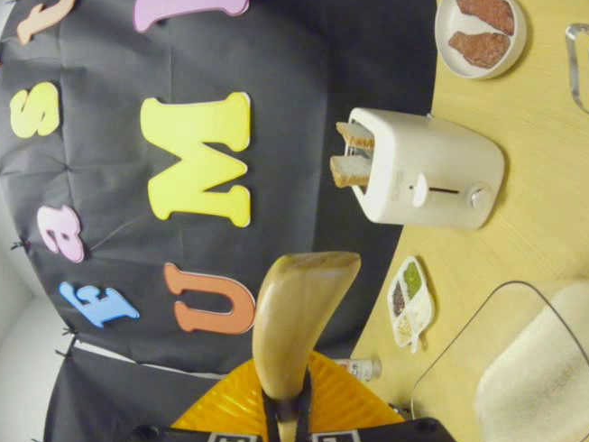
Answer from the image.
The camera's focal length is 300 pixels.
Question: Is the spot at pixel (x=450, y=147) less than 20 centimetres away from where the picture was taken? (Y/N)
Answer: N

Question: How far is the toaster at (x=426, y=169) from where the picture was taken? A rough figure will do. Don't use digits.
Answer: twenty-nine centimetres

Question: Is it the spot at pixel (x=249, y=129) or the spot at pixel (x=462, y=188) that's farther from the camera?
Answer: the spot at pixel (x=249, y=129)

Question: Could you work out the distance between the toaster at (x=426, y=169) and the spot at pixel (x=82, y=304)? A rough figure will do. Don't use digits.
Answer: one hundred twenty-six centimetres

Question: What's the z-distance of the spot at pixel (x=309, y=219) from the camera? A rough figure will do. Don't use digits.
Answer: sixty-nine centimetres

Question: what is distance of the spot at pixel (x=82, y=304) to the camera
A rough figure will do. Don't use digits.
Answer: ninety-one centimetres

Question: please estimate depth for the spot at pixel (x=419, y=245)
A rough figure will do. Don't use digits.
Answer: fifty-nine centimetres

